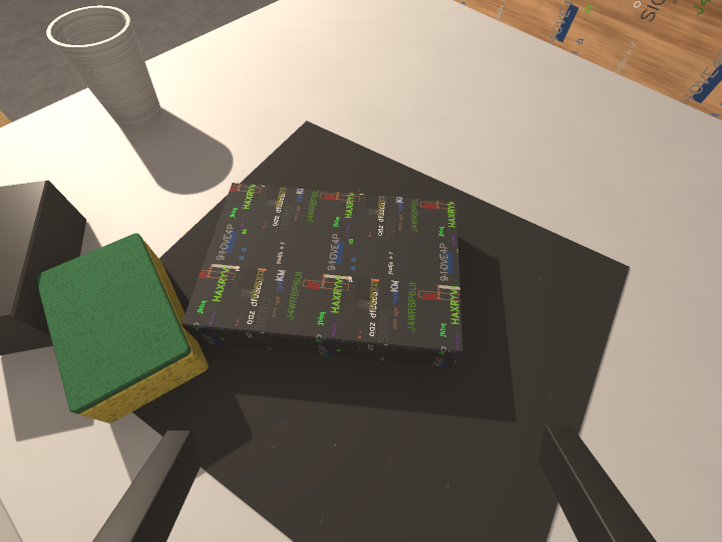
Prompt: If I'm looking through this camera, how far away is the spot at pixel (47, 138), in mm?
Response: The depth is 382 mm.

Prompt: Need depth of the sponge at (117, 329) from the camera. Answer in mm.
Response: Depth: 239 mm.

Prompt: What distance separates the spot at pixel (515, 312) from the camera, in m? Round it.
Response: The camera is 0.30 m from the spot at pixel (515, 312).

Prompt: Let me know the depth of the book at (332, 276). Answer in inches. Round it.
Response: I'd say 11 in.

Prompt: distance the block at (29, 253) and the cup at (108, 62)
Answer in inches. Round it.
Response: Close to 7 in.

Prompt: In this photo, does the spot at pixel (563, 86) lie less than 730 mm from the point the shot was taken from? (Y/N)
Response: Y

